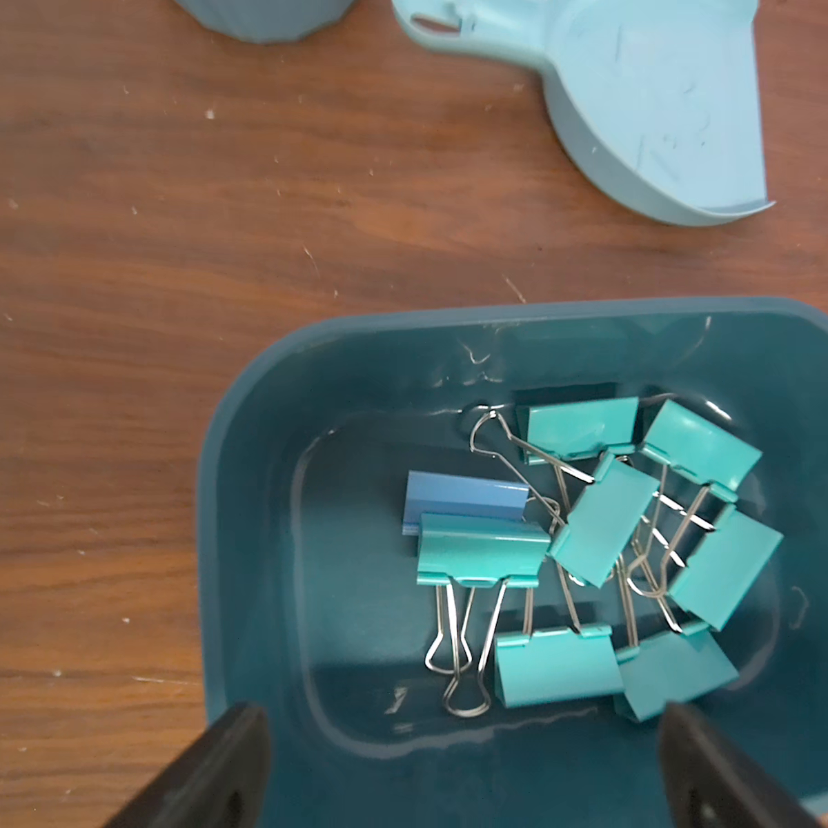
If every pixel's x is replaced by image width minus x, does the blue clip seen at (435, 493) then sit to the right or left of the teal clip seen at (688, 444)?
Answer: right
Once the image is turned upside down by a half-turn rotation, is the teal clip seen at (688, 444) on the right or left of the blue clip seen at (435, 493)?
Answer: left
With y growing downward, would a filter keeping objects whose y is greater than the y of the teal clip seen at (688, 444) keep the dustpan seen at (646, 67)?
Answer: no
